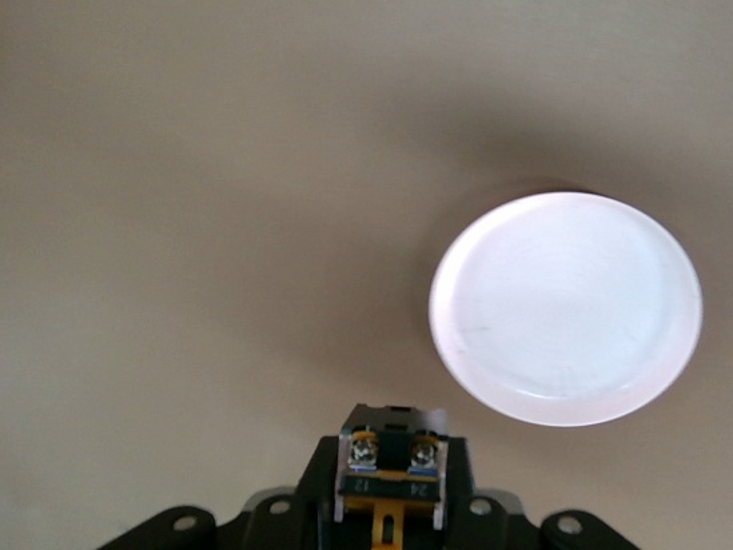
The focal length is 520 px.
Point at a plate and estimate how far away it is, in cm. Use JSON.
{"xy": [565, 309], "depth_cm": 38.0}
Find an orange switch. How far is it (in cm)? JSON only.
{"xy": [390, 486], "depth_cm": 12.4}
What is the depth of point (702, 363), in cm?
38.1
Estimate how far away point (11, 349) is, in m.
0.516
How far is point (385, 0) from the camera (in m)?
0.324
